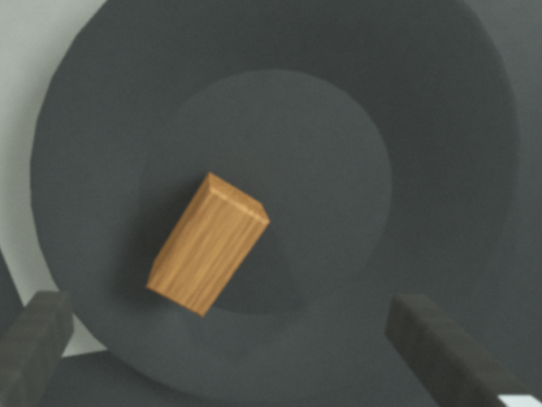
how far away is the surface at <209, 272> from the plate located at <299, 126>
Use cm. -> ~7.6 centimeters.
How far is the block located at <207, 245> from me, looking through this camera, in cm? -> ~15.9 centimeters.
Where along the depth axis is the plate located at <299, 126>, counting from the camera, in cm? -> ~18.5 centimeters.
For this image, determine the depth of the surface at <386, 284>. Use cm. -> ~20.7 centimeters.
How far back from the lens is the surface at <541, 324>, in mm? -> ~238 millimeters.
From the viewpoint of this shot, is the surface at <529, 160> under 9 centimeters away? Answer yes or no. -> No.
